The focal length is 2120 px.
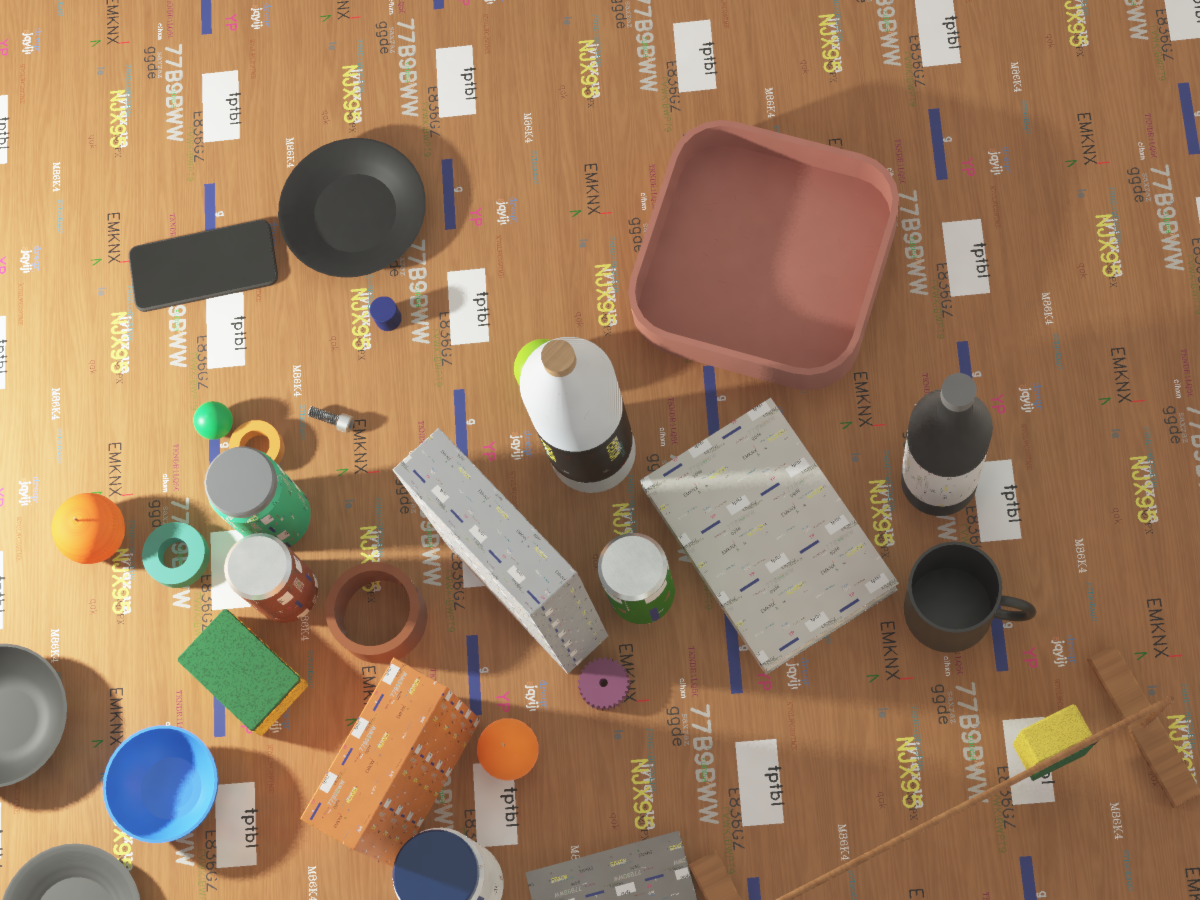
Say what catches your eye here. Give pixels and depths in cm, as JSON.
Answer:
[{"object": "bowl", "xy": [160, 784], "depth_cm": 210.8}, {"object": "mug", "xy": [957, 597], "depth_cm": 208.3}]

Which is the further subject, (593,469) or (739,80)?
(739,80)

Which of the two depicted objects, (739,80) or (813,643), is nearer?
(813,643)

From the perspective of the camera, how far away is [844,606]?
2.063m

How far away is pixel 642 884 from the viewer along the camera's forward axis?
2030 mm

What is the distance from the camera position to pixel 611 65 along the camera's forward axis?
227.8 centimetres

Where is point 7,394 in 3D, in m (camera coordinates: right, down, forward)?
(-0.626, -0.059, 2.242)

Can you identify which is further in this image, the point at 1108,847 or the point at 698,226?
the point at 698,226

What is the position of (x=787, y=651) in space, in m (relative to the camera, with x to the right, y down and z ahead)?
(0.182, 0.195, 2.056)

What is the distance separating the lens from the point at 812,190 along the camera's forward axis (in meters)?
2.214

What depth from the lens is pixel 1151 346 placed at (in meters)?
2.137

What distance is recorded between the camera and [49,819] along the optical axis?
2.114 metres

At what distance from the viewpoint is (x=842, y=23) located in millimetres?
2265

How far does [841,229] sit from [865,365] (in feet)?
0.489

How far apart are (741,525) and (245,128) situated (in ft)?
2.307

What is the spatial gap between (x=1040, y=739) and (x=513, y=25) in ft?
3.124

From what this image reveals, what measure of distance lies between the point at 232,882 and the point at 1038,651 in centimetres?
81.9

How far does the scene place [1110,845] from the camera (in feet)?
6.591
